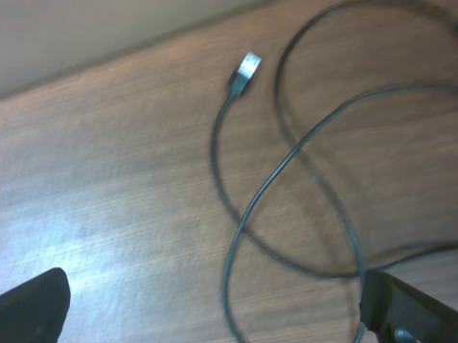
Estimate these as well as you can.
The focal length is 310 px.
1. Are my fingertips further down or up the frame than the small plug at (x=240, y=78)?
Down.
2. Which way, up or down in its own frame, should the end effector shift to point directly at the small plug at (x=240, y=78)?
Up.
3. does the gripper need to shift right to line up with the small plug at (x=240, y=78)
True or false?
True.
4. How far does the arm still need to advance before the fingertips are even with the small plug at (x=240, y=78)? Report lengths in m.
0.18 m.
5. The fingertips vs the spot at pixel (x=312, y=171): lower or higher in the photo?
Lower.
